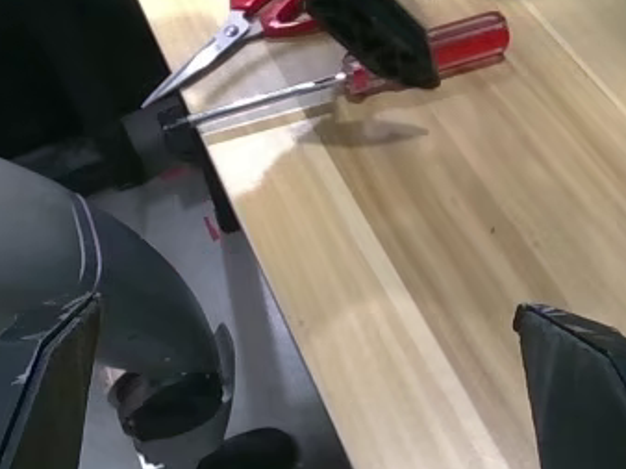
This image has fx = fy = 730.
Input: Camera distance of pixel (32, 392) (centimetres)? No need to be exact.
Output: roughly 9 centimetres
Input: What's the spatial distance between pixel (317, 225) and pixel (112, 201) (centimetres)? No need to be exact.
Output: roughly 83 centimetres
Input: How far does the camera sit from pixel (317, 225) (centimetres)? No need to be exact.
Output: roughly 34 centimetres
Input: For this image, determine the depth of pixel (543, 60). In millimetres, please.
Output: roughly 388 millimetres
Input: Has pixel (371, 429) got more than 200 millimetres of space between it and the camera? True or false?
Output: true
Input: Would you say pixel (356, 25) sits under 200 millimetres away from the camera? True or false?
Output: false
